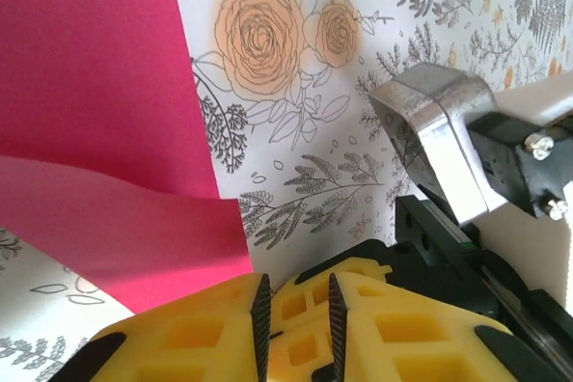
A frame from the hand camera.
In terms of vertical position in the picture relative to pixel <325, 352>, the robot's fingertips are further up.
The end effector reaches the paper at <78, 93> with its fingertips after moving 5 centimetres left, 5 centimetres up and 2 centimetres forward.
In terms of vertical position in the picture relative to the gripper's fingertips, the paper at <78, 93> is further up.
